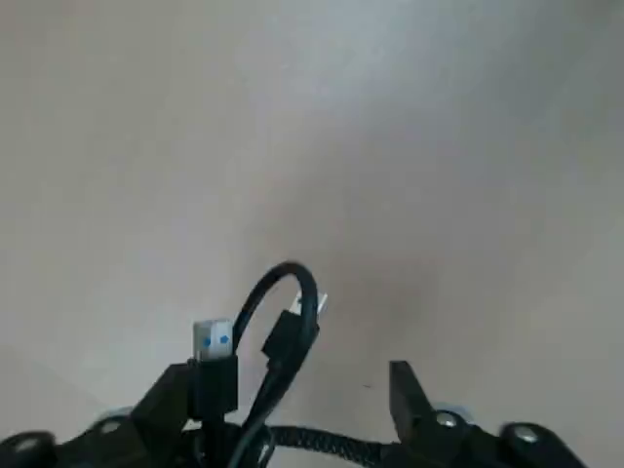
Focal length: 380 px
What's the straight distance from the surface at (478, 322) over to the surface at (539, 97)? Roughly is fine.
7 in
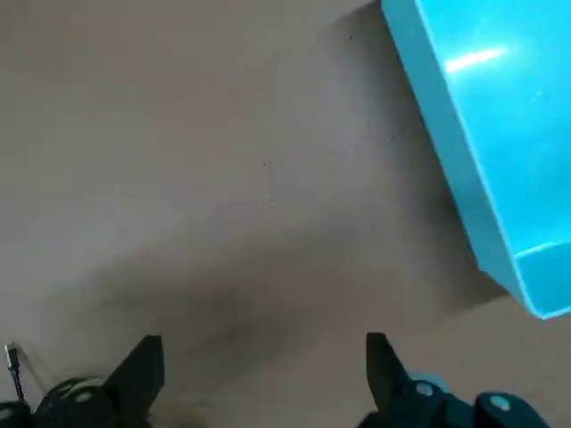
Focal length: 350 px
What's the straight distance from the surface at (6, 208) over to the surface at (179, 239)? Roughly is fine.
8 in
